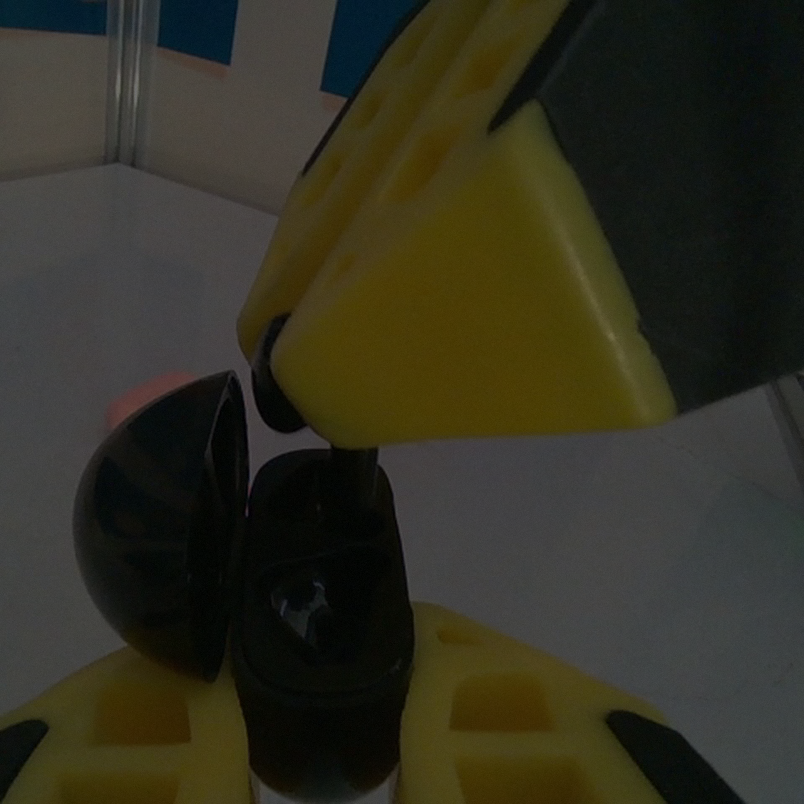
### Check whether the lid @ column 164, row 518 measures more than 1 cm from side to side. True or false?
true

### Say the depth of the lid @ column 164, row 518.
6.5 cm

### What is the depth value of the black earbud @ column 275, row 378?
7.8 cm

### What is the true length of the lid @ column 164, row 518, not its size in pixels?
3.0 cm

